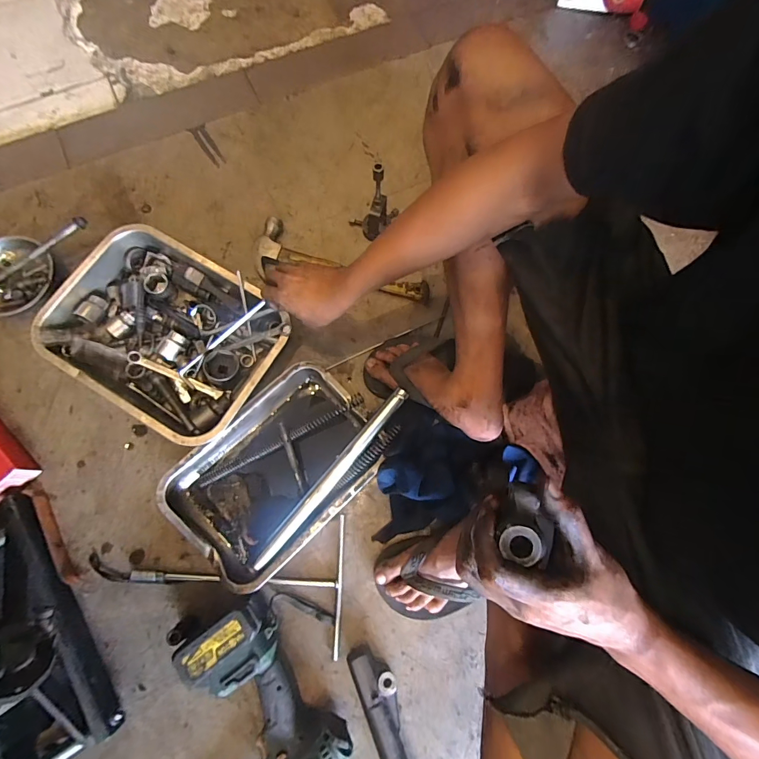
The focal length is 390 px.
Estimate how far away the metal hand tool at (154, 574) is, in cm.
56.9
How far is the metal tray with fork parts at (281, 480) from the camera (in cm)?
59.3
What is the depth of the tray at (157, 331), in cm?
63.3
